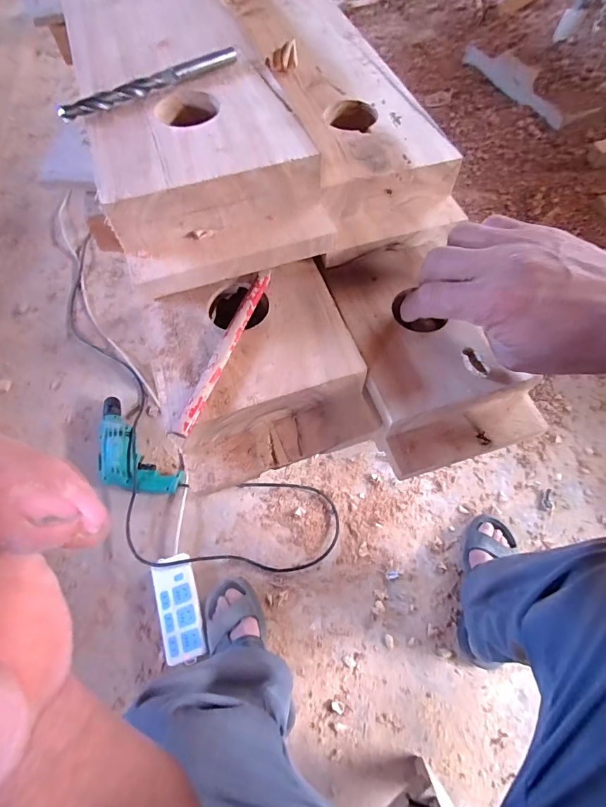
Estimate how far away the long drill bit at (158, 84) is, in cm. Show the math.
Opposite edges: (58, 117), (238, 55)
True size ≈ 13.3 cm
Size in the image = √((238 - 58)² + (117 - 55)²) = 190 px
Focal length ≈ 400 px
Distance from the camera = focal length × true size / size in the image = 400 × 13.3 / 190 = 28.0 cm
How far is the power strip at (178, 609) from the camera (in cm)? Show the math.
Opposite edges: (171, 566), (187, 663)
True size ≈ 19.7 cm
Size in the image = √((187 - 171)² + (663 - 566)²) = 98 px
Distance from the camera = focal length × true size / size in the image = 400 × 19.7 / 98 = 80.4 cm
